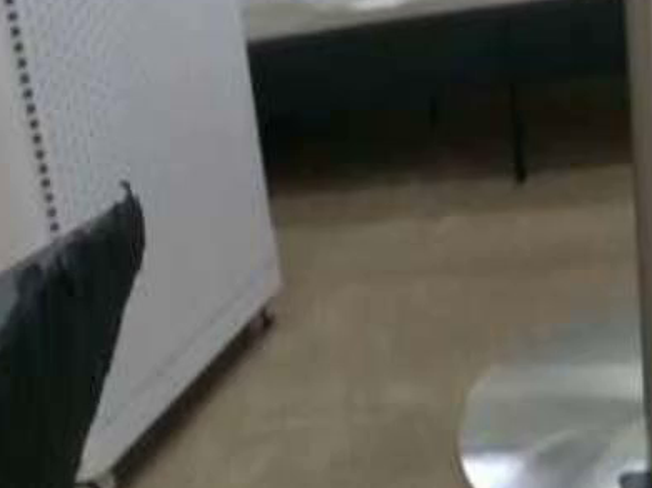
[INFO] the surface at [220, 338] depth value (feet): 4.3
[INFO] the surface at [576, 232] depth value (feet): 4.8
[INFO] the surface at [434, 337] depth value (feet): 4.0
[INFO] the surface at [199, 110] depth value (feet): 4.2
